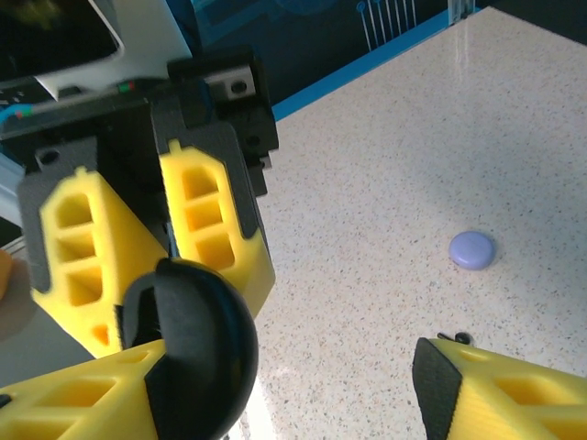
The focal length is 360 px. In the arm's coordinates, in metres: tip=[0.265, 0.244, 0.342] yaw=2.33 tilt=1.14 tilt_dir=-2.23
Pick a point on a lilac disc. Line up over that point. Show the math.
Lilac disc: pixel (471, 249)
Spot straight below the gripper: below the image
Gap right in the image ≈ 0.110 m
Gap up in the image ≈ 0.203 m
Image right, in the arm's axes = (cos(yaw), sin(yaw)) = (cos(2.33), sin(2.33)) = (-0.688, 0.725)
Image up, in the arm's axes = (-sin(yaw), cos(yaw)) = (-0.725, -0.688)
Move = gap right · image right + gap up · image up = 0.110 · (-0.688, 0.725) + 0.203 · (-0.725, -0.688) = (-0.223, -0.060) m
Target = tip + move = (0.265, 0.244) + (-0.223, -0.060) = (0.042, 0.184) m
Distance to move = √((-0.223)² + (-0.060)²) = 0.231 m
Lined up already (within 0.02 m)? 0.231 ≥ 0.02, so no
